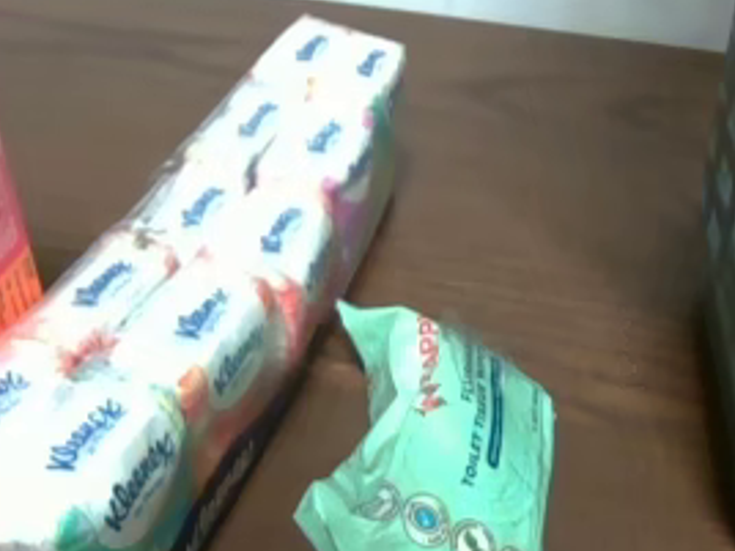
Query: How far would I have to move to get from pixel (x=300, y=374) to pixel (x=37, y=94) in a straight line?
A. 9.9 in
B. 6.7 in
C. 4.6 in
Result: A
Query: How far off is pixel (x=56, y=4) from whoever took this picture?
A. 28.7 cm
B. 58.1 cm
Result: B
